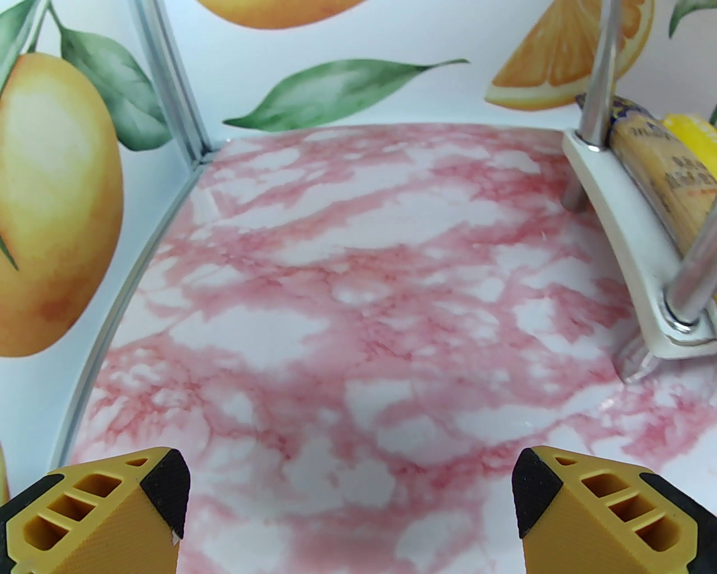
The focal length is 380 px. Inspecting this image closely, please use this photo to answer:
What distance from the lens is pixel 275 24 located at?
0.344 metres

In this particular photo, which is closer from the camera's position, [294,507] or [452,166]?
[294,507]

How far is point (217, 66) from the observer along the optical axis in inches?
15.35

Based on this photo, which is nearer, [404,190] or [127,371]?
[127,371]

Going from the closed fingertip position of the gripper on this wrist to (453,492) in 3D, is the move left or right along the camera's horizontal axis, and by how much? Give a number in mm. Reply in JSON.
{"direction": "right", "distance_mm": 57}

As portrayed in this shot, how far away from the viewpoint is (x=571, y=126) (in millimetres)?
373

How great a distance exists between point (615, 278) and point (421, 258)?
0.150 metres

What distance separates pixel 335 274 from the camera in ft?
0.862

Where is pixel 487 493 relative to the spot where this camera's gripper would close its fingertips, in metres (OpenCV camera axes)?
(0.074, 0.055, 0.065)

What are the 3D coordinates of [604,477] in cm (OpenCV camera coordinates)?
(6.3, 4.6, 6.6)

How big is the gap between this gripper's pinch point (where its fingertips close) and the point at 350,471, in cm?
9.7

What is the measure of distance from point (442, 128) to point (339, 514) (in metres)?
0.374

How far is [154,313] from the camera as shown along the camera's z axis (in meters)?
0.265

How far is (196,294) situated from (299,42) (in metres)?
0.308

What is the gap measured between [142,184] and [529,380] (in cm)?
43.9

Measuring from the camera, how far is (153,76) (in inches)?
14.50

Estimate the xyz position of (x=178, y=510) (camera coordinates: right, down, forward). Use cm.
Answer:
(-4.7, 6.1, 8.2)

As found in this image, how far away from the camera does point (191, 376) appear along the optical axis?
225 millimetres

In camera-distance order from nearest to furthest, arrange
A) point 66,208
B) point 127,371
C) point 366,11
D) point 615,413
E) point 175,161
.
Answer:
1. point 615,413
2. point 127,371
3. point 66,208
4. point 366,11
5. point 175,161

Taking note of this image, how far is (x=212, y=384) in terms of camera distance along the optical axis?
220 mm

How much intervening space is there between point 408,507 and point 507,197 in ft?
0.818

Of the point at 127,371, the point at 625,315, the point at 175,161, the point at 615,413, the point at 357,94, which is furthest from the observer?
the point at 175,161

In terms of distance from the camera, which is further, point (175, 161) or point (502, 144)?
point (175, 161)

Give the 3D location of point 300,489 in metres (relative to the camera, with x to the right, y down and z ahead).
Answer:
(-0.024, 0.102, 0.173)

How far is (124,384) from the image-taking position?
0.226 meters

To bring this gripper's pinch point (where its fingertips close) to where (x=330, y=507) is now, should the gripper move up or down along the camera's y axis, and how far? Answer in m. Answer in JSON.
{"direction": "down", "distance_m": 0.062}

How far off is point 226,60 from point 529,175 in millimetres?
373
